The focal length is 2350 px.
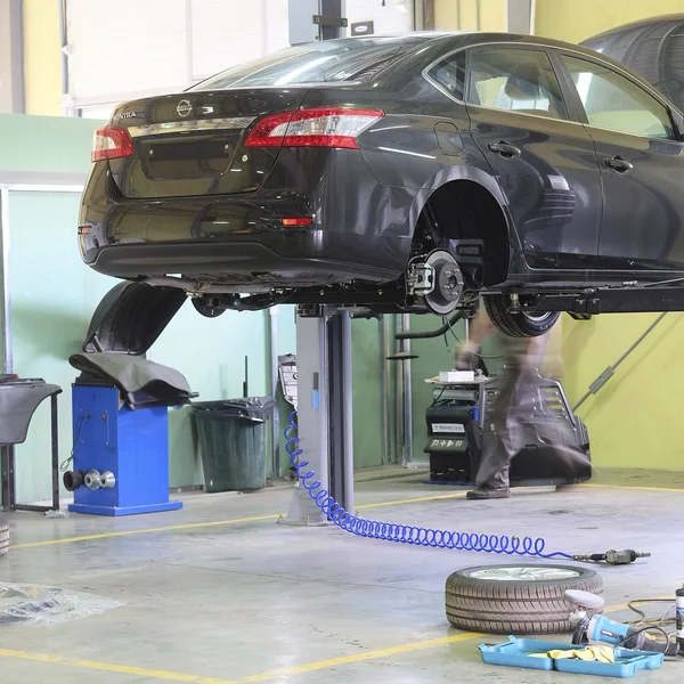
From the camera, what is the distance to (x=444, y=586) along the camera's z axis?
37.8 feet

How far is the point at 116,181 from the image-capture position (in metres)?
9.81

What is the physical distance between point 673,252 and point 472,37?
5.88 feet

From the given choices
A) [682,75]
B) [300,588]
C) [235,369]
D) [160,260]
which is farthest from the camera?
[235,369]

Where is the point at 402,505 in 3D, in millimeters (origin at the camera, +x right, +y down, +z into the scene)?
(453, 1216, 17441)

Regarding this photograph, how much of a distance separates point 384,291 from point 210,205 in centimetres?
131

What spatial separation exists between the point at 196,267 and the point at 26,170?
874 cm

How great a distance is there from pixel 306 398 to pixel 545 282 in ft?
16.5

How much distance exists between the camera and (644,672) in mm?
8321

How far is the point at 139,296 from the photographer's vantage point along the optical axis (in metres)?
17.3

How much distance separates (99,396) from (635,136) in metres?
6.31

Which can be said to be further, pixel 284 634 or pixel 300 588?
pixel 300 588

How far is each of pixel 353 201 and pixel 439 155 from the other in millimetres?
719

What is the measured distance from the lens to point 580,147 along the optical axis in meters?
10.9

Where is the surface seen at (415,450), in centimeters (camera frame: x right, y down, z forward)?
(71, 106, 2274)

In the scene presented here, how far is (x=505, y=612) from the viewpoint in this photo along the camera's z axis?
30.9ft

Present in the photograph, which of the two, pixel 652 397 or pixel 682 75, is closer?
pixel 682 75

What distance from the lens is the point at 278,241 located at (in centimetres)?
896

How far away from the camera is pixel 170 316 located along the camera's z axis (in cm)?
1764

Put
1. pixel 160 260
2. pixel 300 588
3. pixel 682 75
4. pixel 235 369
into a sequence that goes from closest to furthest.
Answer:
pixel 160 260, pixel 300 588, pixel 682 75, pixel 235 369

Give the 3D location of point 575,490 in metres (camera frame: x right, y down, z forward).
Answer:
(1.86, 1.19, 18.70)

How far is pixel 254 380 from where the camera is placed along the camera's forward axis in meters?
20.4
